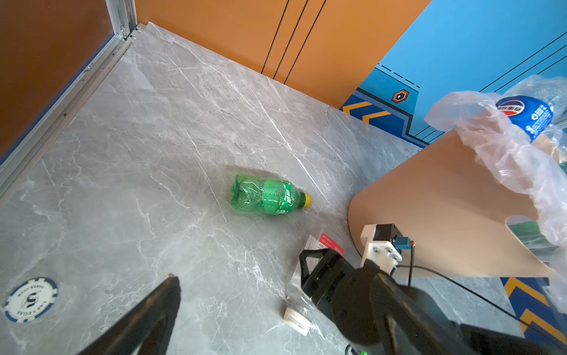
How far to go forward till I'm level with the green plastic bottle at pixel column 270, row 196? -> roughly 8.9 in
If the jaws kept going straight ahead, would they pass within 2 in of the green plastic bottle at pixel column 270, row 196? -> nope
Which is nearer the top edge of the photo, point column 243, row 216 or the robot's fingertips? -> point column 243, row 216
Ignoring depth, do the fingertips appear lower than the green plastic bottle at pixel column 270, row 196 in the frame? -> yep
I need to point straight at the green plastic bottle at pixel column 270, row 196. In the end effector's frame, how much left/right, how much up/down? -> 0.3 in left / 3.8 in down
